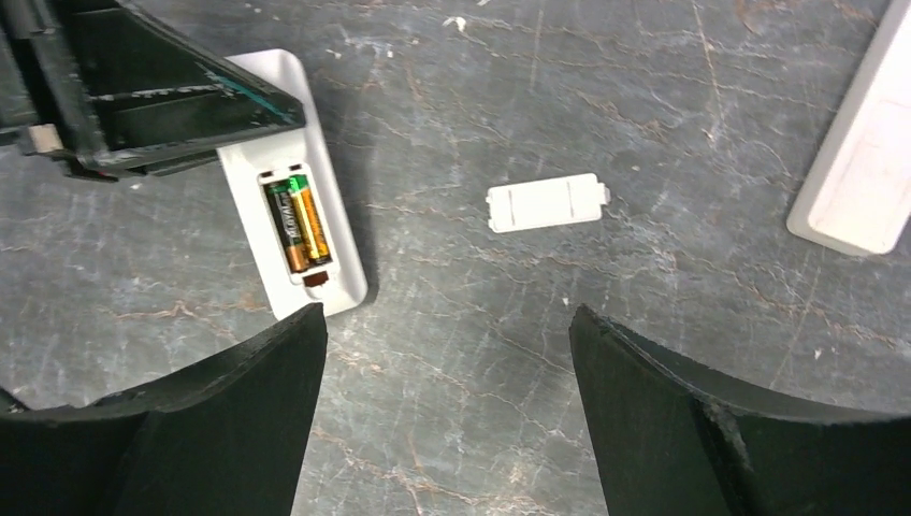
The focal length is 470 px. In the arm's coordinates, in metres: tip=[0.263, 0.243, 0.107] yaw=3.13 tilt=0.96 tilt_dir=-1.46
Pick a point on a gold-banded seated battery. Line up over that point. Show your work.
Gold-banded seated battery: at (299, 187)
Spot straight below the gripper: (482, 301)
Error right in the image ≈ -0.084 m
Error up in the image ≈ 0.056 m
Image right, in the arm's axes = (cos(yaw), sin(yaw)) = (cos(3.13), sin(3.13)) = (-1.000, 0.012)
Image up, in the arm's axes = (-sin(yaw), cos(yaw)) = (-0.012, -1.000)
Move = error right × image right + error up × image up = -0.084 × (-1.000, 0.012) + 0.056 × (-0.012, -1.000) = (0.083, -0.057) m
Goal = tip + move = (0.263, 0.243) + (0.083, -0.057) = (0.346, 0.186) m
Distance to move = √(0.083² + (-0.057)²) = 0.101 m
Lined up already (within 0.02 m)? 0.101 ≥ 0.02, so no
